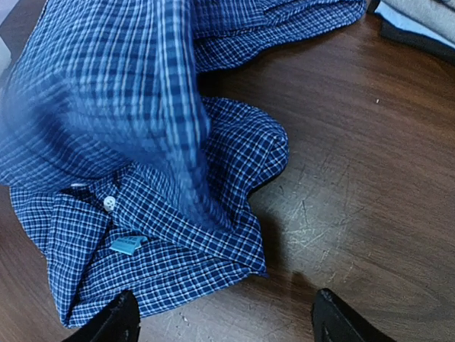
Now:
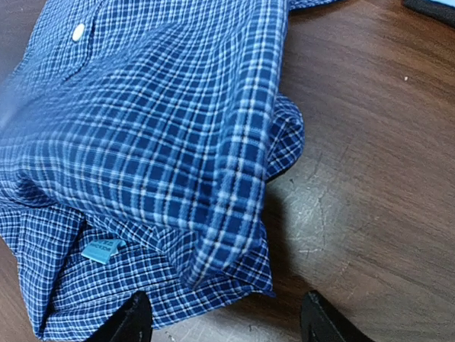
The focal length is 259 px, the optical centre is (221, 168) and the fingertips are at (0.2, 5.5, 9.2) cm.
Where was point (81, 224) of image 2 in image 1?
[108, 224]
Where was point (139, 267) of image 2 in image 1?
[159, 257]
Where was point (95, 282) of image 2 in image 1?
[120, 272]
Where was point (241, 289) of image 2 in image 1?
[241, 271]
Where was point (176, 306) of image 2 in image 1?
[189, 287]
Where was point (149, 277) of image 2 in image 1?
[167, 265]
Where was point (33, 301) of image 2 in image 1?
[62, 292]
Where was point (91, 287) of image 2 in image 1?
[116, 276]
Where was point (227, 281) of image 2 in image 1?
[230, 264]
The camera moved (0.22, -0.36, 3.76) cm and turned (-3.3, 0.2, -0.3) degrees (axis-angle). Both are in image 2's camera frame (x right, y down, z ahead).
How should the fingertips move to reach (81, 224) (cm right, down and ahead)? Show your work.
In image 1: (108, 224)
Lens distortion: too large to triangulate
Depth by eye ≈ 14.1 cm
Right of the camera ≈ -8.7 cm
Down from the camera ≈ 3.5 cm
From the fingertips = (right, down, depth) − fingertips = (-8.7, 3.5, 14.1) − (0.2, 5.5, 9.2) = (-8.9, -2.0, 4.9) cm
Would closing now pinch that exact spot? no
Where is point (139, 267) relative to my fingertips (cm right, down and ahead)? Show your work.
In image 1: (159, 257)
Lens distortion: significant, but it mostly cancels in the depth
Corrected for the turn = (159, 257) rotated by (3.3, -0.2, 0.3) degrees = (159, 240)
Parallax in y = 240 − 267 = -27 px
Pixels from centre = 240 − 168 = 72 px
Depth = (focal length × move down − pixels from centre × move ahead) ÷ parallax = (259 × (-0.36) − 72 × 3.76) ÷ (-27) = (-93.24 − 270.72) ÷ (-27) = -363.96 ÷ (-27) = 13.5 cm
Right of the camera ≈ -4.7 cm
Down from the camera ≈ 5.6 cm
From the fingertips = (right, down, depth) − fingertips = (-4.7, 5.6, 13.5) − (0.2, 5.5, 9.2) = (-4.9, 0.1, 4.3) cm
Would closing now pinch that exact spot? no
